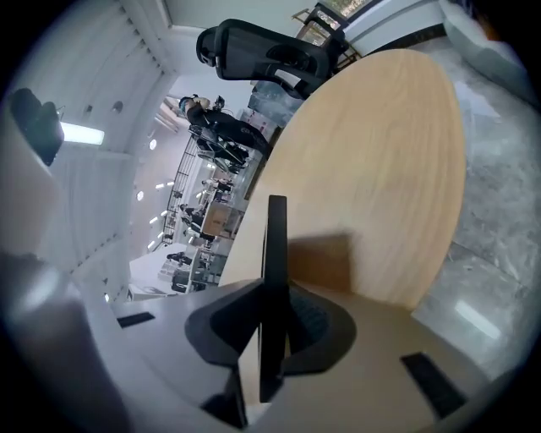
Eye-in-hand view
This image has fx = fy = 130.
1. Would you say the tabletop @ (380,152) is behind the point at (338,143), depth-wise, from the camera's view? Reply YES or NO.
NO
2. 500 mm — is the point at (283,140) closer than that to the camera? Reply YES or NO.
YES
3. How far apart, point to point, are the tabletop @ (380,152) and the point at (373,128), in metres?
about 0.036 m
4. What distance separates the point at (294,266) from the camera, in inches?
about 5.8 in
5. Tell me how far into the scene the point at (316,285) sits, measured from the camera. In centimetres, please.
about 11.5 cm
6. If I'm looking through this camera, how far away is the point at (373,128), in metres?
about 0.096 m
